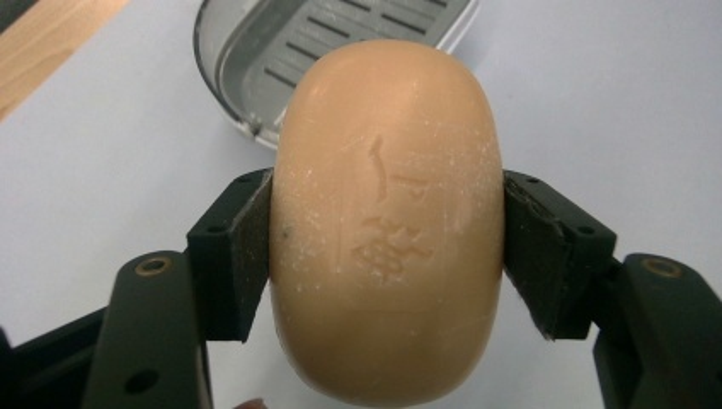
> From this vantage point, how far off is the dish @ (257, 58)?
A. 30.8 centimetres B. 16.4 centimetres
B
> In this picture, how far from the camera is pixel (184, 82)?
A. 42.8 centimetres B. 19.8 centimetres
B
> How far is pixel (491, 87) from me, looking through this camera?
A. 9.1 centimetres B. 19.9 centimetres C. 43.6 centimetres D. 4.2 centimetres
B
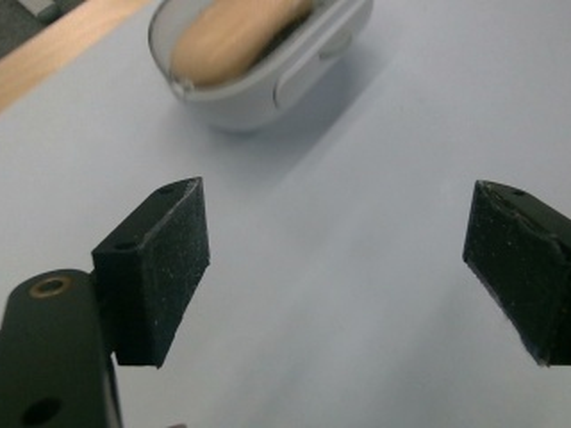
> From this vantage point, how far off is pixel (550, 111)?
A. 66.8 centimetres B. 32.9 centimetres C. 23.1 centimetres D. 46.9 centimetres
C
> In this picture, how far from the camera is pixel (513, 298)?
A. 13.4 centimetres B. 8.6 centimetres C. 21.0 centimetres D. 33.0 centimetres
B
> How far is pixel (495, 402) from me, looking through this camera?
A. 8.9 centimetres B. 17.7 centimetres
B
